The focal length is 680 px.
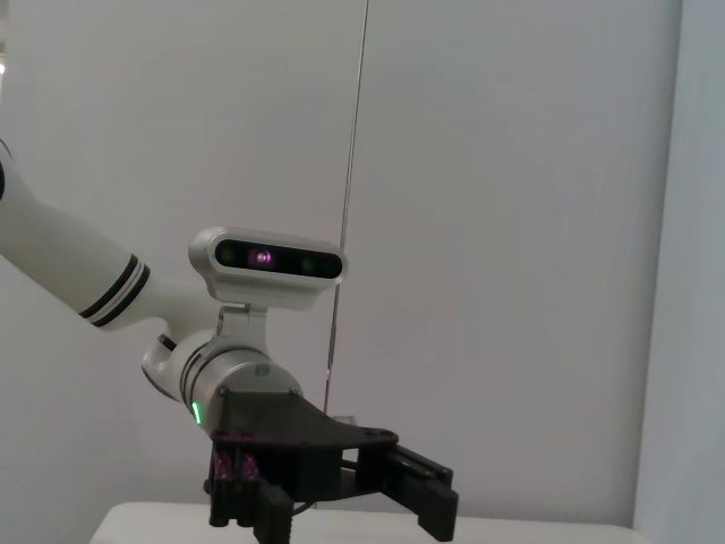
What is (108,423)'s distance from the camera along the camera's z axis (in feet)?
2.505

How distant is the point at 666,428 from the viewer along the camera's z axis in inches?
28.58

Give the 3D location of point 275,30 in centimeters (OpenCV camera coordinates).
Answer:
(-10.0, -25.9, 73.4)

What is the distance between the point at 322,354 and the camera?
76.7 centimetres

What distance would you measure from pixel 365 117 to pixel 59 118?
325mm

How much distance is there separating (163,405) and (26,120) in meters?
0.339

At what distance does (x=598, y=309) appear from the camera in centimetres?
77.2

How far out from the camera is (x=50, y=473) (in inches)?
30.10

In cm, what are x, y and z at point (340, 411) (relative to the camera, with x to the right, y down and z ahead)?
(-3.4, 15.5, 77.0)

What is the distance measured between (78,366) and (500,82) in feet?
1.841

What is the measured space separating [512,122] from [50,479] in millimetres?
646

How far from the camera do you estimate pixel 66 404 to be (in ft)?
2.507

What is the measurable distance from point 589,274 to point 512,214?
11.1 centimetres

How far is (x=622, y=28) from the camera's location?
76.2 cm

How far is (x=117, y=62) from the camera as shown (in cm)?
73.7

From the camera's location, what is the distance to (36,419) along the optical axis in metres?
0.765

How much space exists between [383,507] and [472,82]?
482mm

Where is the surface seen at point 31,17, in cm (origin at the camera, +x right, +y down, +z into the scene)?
(-35.2, -26.6, 71.9)
